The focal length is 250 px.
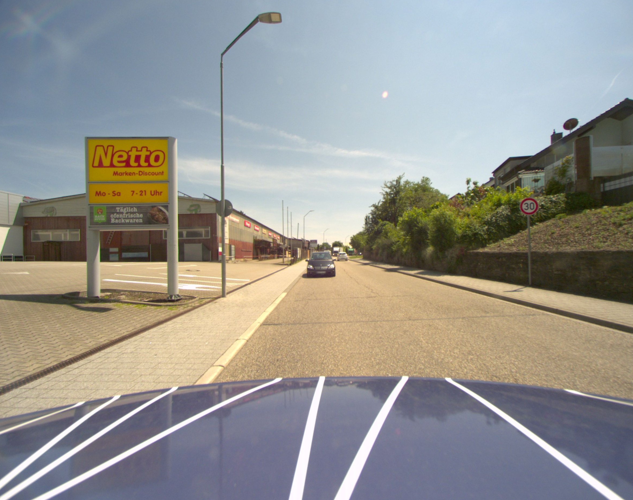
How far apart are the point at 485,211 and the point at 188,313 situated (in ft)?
49.5

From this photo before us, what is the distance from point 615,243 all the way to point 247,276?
1564 centimetres

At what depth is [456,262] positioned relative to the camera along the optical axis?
42.0 ft

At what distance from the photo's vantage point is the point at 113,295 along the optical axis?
7928 millimetres

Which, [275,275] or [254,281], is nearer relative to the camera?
[254,281]

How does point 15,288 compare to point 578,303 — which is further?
point 15,288

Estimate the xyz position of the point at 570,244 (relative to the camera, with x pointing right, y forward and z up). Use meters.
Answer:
(8.89, 8.33, 0.20)

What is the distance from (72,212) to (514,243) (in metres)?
38.9

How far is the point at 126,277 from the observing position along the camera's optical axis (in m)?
11.8

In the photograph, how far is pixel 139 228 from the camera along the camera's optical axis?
23.5 feet

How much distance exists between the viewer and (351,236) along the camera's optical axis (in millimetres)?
70720

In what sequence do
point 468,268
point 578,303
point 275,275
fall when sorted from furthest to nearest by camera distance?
point 275,275 > point 468,268 > point 578,303

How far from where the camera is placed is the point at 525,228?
12126 millimetres

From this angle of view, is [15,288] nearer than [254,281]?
Yes

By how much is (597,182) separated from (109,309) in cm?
2085

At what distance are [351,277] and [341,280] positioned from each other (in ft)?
5.07

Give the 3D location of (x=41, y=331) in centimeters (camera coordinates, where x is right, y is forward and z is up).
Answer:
(-522, 478, -155)

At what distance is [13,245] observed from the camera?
26.2 metres

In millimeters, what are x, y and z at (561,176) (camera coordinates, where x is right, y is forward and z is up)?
(13883, 13576, 4149)

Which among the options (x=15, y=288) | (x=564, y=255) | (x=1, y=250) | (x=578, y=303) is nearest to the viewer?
(x=578, y=303)

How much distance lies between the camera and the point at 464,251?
12455 millimetres

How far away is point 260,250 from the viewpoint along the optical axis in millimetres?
43705

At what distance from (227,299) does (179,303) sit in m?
1.50
